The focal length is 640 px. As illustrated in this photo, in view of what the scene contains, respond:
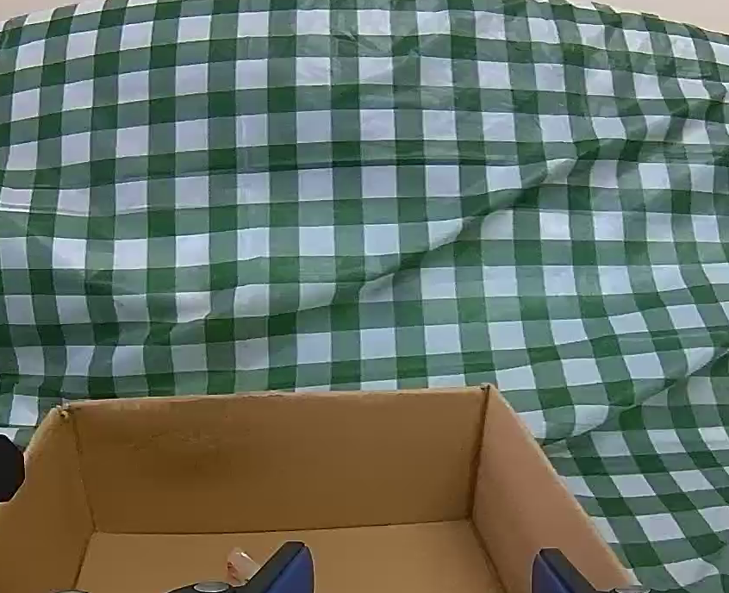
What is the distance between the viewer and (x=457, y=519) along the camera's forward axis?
16.61 inches

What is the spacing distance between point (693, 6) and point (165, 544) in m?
0.858

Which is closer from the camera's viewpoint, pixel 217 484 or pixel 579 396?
pixel 217 484

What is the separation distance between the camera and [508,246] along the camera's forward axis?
635mm

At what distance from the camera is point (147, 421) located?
0.377m

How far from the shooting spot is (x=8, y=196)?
0.568m

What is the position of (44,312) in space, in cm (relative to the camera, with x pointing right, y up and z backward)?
(-31.8, -0.5, -58.7)

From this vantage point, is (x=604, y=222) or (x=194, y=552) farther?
(x=604, y=222)

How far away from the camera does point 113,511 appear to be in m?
0.393

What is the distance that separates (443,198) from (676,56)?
13.45 inches

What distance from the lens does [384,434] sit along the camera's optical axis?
396 millimetres

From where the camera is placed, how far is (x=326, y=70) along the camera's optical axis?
0.620 metres

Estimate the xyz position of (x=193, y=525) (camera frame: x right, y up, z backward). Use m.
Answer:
(-0.118, -0.149, -0.403)

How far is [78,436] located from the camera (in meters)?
0.373

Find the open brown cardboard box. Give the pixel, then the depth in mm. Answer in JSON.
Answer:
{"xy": [291, 465], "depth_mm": 396}

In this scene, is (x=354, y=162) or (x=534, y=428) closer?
(x=534, y=428)

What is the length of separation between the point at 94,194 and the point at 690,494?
628mm

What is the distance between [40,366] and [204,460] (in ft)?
1.068
